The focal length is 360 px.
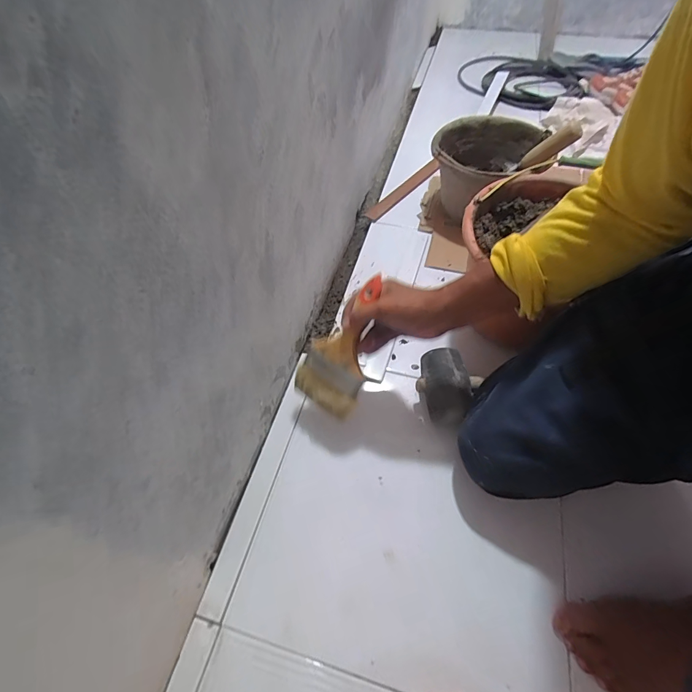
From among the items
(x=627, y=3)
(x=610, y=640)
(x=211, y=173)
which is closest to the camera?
(x=211, y=173)

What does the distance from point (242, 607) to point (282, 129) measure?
0.581 m

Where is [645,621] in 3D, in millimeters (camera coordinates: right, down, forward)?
(332, 307, 404)

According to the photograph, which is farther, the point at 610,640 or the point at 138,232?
the point at 610,640

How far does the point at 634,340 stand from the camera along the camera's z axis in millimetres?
370

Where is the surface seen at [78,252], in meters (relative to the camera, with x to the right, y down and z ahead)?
(-0.153, -0.054, 0.208)

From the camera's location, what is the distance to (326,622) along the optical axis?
447mm

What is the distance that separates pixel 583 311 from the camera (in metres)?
0.424

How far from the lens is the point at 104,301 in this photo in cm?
23.0

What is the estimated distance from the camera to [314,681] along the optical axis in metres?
0.415

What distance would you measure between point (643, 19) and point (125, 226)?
2.269 metres

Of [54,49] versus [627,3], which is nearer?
[54,49]

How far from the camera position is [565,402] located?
1.300 feet

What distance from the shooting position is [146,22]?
8.85 inches

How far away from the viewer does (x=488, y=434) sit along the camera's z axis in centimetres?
45.1

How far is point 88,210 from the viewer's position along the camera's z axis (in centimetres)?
20.8

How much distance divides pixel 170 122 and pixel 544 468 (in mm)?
485

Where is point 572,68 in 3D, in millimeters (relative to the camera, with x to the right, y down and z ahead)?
(814, -996, 1303)

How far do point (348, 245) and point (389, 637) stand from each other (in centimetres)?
74.7

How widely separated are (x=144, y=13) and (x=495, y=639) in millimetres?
665

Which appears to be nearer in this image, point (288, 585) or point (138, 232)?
point (138, 232)

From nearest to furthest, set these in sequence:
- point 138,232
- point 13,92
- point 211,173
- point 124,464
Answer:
point 13,92 → point 138,232 → point 124,464 → point 211,173

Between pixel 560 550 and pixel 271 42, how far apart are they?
2.237 ft
